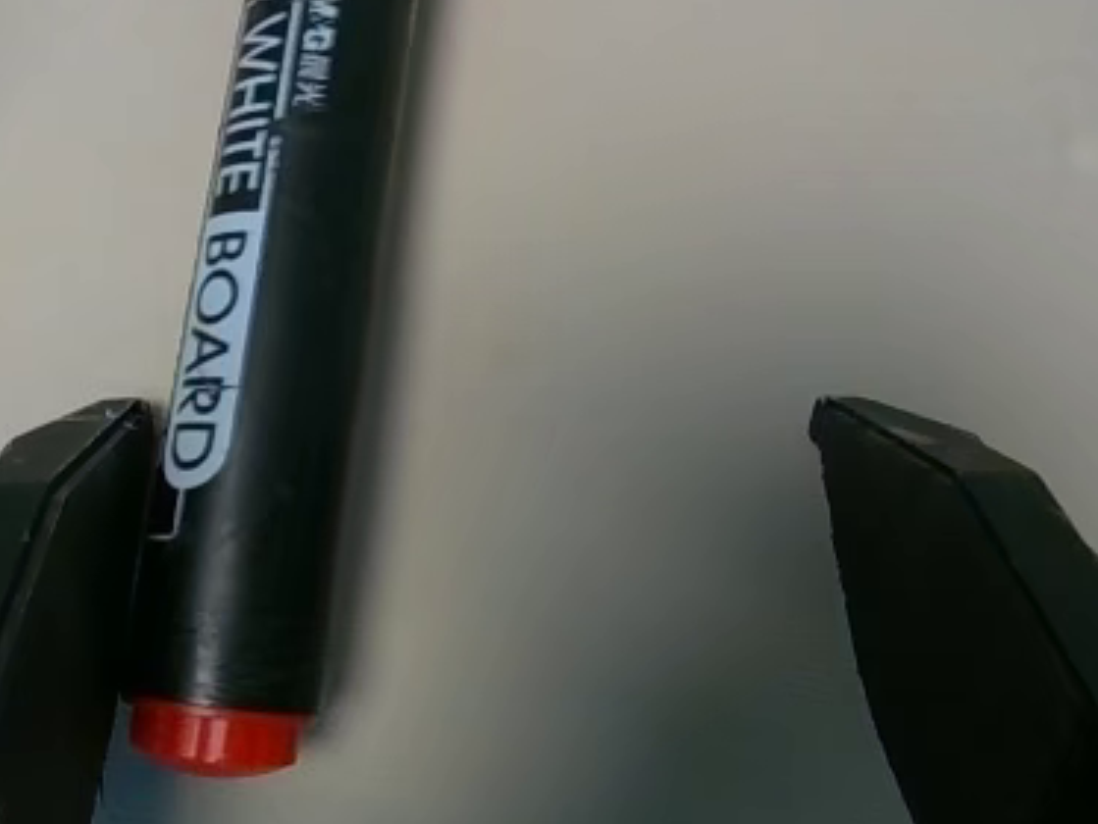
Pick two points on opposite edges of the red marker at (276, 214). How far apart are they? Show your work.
Actual size ≈ 1.8 cm
Edges: (208, 204), (391, 233)
Size in pixels = √((391 - 208)² + (233 - 204)²) = 185 px
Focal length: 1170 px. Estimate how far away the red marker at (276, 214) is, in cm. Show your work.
Distance = focal length · actual size / size in pixels = 1170 · 1.8 / 185 = 11.4 cm
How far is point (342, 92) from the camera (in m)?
0.110
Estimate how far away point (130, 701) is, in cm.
10.2
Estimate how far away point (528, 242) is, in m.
0.122
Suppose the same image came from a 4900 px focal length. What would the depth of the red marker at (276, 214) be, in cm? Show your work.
Distance = focal length · actual size / size in pixels = 4900 · 1.8 / 185 = 47.7 cm
